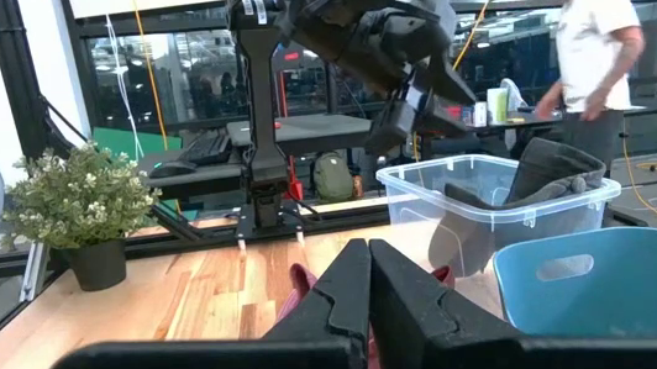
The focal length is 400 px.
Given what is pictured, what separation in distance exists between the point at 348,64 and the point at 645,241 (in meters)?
0.328

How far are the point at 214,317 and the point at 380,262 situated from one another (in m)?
0.473

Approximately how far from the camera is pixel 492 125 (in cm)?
234.3

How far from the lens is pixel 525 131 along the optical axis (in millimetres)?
2485

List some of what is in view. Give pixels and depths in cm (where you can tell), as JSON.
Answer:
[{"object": "clear bin", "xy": [494, 210]}, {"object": "dark hat", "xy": [556, 169], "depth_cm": 46.2}]

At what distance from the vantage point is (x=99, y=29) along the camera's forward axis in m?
3.149

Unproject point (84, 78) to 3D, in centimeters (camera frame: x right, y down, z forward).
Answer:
(-194.6, -84.7, 319.2)

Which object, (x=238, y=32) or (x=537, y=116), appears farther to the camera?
(x=537, y=116)

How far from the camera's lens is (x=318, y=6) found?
1.122 feet

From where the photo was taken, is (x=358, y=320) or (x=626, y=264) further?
(x=626, y=264)

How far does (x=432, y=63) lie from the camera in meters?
0.413

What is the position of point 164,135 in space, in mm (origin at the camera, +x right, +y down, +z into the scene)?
(-1368, -413, 3356)

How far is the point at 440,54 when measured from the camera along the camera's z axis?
39.0 cm

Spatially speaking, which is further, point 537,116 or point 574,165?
point 537,116

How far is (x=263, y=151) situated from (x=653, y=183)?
4.182m

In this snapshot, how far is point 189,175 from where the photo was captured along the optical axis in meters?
1.092

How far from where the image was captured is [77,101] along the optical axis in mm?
3101

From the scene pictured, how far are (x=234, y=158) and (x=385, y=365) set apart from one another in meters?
1.207
